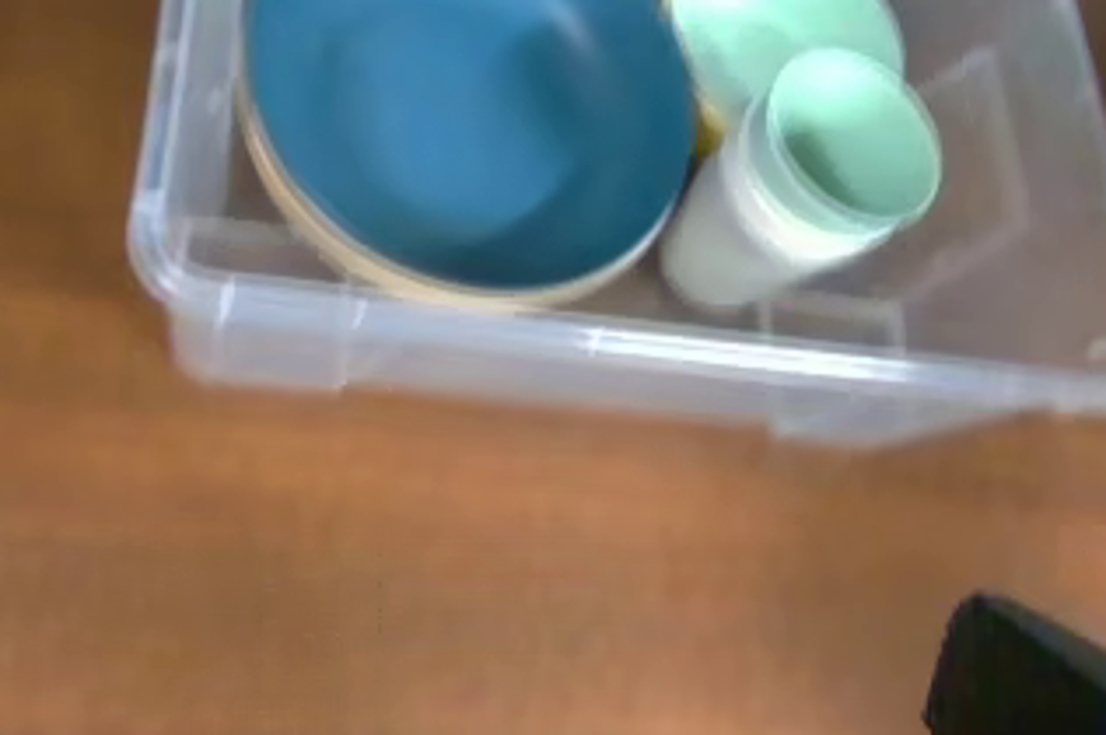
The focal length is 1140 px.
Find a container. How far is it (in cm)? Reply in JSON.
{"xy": [981, 323], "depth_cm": 51.0}
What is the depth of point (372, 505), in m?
0.47
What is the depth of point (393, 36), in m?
0.53
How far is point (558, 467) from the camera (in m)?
0.50
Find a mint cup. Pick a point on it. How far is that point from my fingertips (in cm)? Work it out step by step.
Where the fingertips would meet: at (395, 663), depth ≈ 9.5 cm
Mint cup: at (817, 183), depth ≈ 47.5 cm
Forward = object depth - fingertip depth = 47.5 - 9.5 = 38.0 cm
Right of the fingertips ≈ 17.3 cm
Down from the fingertips ≈ -6.6 cm
Distance = sqrt(forward^2 + right^2 + down^2) = sqrt(38.0^2 + 17.3^2 + (-6.6)^2) = 42.3 cm
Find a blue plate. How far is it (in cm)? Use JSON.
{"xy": [467, 78], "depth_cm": 53.6}
